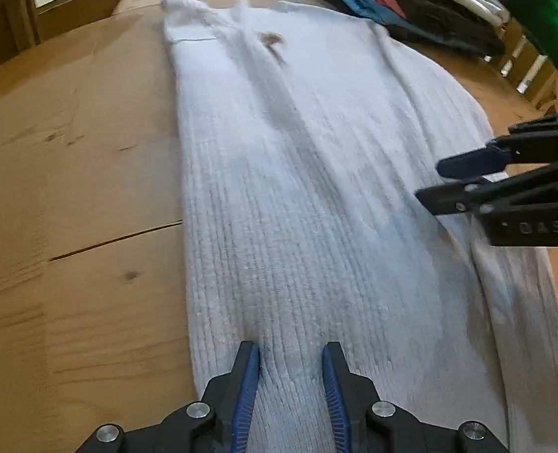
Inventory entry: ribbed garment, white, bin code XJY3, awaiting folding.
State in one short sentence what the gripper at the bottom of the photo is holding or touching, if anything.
It is touching the pale ribbed fabric, which looks bunched between its fingers.
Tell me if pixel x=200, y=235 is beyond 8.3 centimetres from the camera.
Yes
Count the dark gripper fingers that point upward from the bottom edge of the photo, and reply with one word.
Two
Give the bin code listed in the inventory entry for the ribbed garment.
Bin code XJY3
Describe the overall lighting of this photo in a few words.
Soft, fairly even lighting
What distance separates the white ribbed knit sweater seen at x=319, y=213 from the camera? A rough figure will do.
15 centimetres
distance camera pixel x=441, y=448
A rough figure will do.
6 centimetres
